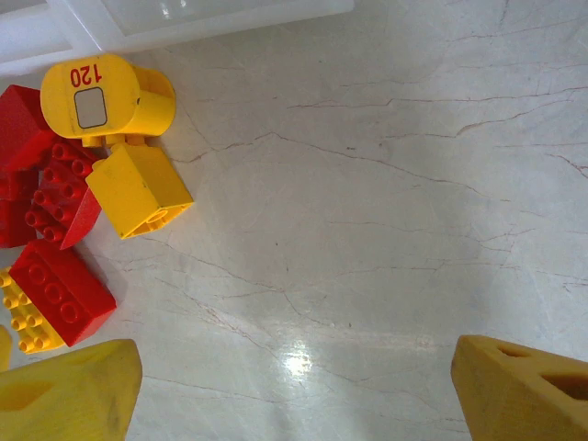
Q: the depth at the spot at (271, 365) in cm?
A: 21.0 cm.
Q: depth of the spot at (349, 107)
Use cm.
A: 17.7 cm.
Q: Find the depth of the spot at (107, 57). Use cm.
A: 17.5 cm.
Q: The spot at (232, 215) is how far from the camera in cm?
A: 20.3 cm.
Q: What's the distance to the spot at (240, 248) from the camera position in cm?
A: 20.5 cm.
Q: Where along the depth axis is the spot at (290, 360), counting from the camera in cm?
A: 20.6 cm.
